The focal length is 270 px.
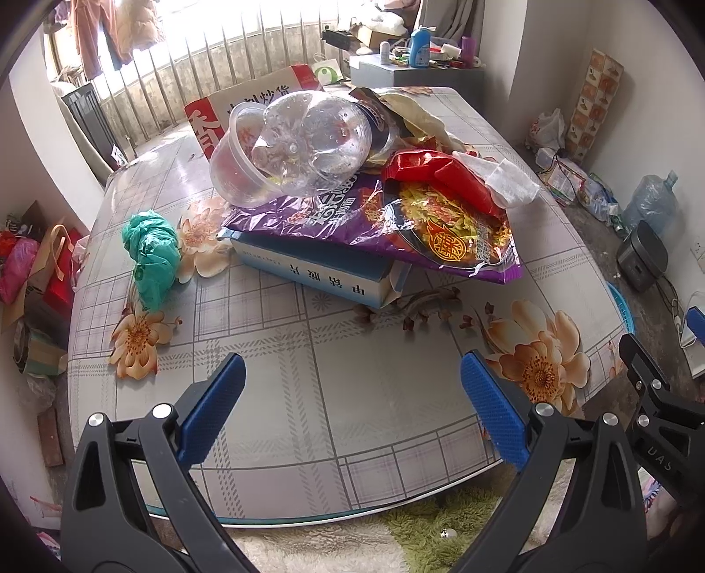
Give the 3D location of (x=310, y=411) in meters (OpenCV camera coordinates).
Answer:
(-0.028, 0.084, 0.158)

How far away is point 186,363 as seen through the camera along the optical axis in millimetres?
175

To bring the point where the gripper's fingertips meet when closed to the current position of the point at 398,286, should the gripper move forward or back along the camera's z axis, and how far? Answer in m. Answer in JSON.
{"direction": "forward", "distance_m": 0.029}

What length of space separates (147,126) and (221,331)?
8.228 feet

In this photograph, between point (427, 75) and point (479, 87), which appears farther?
point (479, 87)

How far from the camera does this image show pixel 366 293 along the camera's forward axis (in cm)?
17.5

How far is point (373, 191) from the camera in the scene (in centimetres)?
18.3

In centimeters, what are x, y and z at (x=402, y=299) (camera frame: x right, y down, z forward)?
(3.5, 1.5, 20.1)

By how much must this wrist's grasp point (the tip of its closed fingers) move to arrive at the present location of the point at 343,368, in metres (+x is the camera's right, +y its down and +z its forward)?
(-0.007, 0.024, 0.044)

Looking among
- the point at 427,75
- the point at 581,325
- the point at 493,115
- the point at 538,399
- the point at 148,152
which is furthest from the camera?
the point at 493,115

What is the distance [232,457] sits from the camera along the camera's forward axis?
5.45 inches

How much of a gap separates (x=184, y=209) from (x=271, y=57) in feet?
7.108

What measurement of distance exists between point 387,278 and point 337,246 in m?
0.038

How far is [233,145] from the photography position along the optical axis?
140 mm

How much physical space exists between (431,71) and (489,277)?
1122 mm

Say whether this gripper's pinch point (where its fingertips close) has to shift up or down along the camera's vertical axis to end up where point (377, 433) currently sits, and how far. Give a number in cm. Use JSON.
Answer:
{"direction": "down", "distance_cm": 6.0}

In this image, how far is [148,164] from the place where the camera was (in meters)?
0.356

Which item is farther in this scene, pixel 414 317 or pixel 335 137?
pixel 414 317

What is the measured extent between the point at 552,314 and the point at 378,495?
7.64 inches

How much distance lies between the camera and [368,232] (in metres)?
0.157

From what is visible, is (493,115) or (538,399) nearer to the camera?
(538,399)

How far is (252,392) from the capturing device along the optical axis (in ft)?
0.541

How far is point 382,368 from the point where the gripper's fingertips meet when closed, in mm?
52

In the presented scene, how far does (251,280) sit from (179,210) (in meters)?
0.164

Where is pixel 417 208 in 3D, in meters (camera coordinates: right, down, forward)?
(0.041, -0.047, 0.171)

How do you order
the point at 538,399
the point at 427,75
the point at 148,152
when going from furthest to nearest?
the point at 427,75
the point at 148,152
the point at 538,399

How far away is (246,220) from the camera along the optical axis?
18.4 centimetres
